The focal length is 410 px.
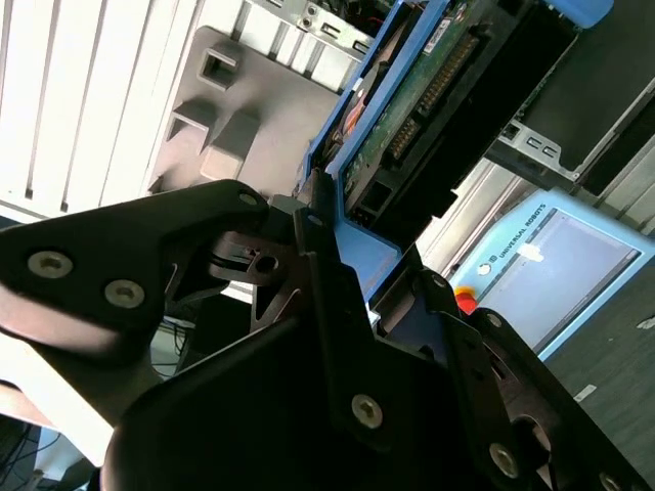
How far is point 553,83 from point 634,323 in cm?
183.6

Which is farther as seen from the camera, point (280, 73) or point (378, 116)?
point (280, 73)

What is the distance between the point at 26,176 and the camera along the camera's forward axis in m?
0.466

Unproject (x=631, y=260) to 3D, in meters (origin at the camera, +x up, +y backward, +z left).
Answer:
(-0.024, -0.525, -0.400)

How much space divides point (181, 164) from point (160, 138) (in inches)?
1.40

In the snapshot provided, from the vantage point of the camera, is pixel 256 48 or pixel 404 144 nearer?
pixel 404 144

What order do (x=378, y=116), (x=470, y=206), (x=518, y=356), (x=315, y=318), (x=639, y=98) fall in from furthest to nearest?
(x=470, y=206) → (x=639, y=98) → (x=378, y=116) → (x=518, y=356) → (x=315, y=318)

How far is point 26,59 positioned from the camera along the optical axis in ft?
1.322

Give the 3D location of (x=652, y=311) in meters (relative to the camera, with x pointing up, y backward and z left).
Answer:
(-0.299, -1.730, -1.408)

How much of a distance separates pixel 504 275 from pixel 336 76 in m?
0.321

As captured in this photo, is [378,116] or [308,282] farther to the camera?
[378,116]

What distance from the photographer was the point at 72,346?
0.065m

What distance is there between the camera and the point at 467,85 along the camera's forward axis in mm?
117

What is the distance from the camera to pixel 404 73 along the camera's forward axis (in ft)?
0.465

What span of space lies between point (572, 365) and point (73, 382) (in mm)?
2260

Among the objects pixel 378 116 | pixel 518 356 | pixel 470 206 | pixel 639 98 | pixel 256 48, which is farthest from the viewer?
pixel 470 206

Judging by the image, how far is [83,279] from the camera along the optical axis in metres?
0.068

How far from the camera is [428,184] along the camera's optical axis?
0.131 metres

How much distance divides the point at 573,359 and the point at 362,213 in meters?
2.144

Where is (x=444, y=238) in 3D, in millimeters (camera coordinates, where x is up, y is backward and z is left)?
(4, -529, -154)

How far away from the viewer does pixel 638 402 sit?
2.049 m

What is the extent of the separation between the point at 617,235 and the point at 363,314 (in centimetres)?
54.0

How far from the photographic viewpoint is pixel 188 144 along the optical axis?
1.459 feet
